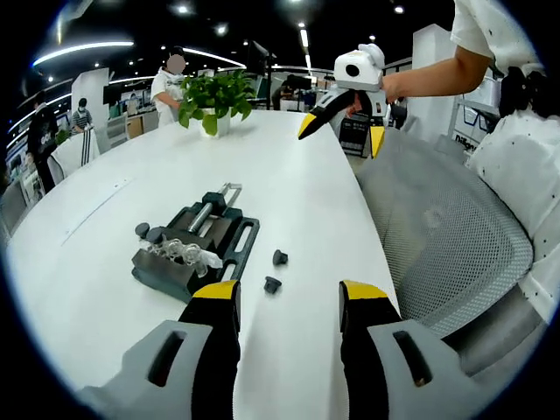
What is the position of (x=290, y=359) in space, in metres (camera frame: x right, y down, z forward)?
(0.002, 0.134, 0.119)

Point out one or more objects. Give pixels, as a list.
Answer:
- grey mesh chair [446, 236]

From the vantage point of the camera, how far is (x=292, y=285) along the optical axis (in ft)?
0.62

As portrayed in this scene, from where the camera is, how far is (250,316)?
0.15m

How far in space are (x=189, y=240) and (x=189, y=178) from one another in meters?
0.26

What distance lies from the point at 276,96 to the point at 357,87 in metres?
4.09

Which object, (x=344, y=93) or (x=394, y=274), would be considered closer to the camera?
(x=394, y=274)

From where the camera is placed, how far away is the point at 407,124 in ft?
6.10

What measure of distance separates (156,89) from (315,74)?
5.82m

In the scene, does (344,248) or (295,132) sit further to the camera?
(295,132)

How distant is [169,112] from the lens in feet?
3.80

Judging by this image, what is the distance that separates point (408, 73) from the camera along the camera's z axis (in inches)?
9.61

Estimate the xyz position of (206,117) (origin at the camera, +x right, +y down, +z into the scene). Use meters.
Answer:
(-0.310, -0.328, 0.602)

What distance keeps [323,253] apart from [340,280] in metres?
0.05

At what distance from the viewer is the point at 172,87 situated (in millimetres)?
1111

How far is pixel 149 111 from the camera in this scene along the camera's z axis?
3.10m

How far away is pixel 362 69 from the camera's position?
20.9cm

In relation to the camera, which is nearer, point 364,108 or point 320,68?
point 364,108
